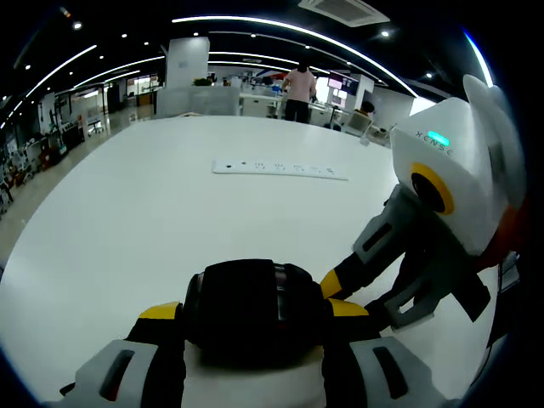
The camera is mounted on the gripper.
So which is further, the point at (355, 115) or the black tape measure at (254, 293)?
point at (355, 115)
Depth estimate for the point at (300, 68), please. Report lengths in cm. Number only.
221
Can you estimate how far the black tape measure at (254, 293) is from the point at (240, 241) (cm)? Number only.
13
How distant is the point at (310, 271) from the point at (300, 68) (cm)? Number only.
332
Between the point at (345, 89) and the point at (301, 173), how far is it (cm)? Number only.
453
